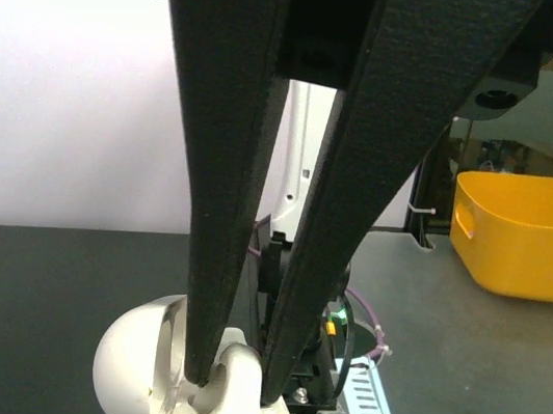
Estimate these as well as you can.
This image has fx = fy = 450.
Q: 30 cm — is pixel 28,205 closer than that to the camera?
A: no
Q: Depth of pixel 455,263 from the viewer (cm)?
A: I'd say 73.2 cm.
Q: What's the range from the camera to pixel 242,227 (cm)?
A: Approximately 7.2 cm.
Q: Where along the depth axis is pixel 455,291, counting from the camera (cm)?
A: That's 65.6 cm.
